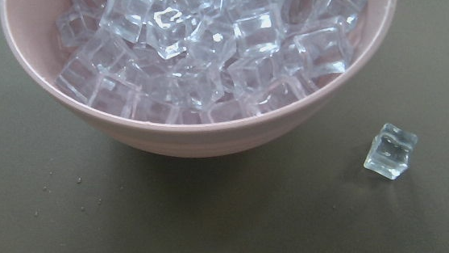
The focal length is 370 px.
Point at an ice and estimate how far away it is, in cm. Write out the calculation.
Position in the image: (392, 147)
Opposite edges: (381, 174), (401, 130)
Span in the image = √((401 − 381)² + (174 − 130)²) = 48 px
True span ≈ 3.0 cm
Distance = focal length × true span ÷ span in the image = 370 × 3.0 ÷ 48 = 23.1 cm
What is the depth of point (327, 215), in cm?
22.5
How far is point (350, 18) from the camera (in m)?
0.197
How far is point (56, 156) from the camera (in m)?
0.253
